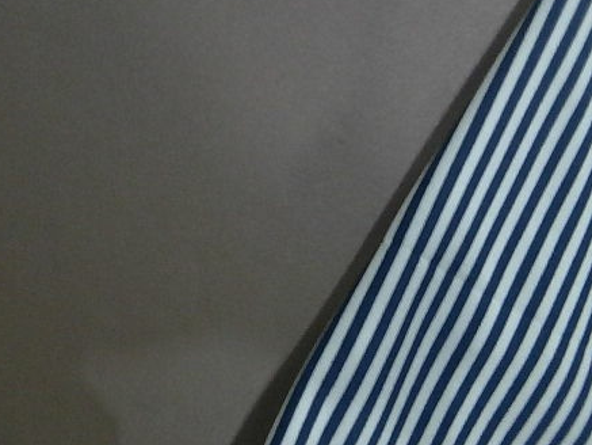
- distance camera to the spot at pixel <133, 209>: 16.3cm
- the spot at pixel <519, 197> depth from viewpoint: 18.1cm
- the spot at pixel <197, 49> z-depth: 16.4cm
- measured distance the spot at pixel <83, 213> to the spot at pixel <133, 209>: 1.3cm
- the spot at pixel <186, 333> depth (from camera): 16.8cm
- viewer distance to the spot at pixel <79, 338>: 16.3cm
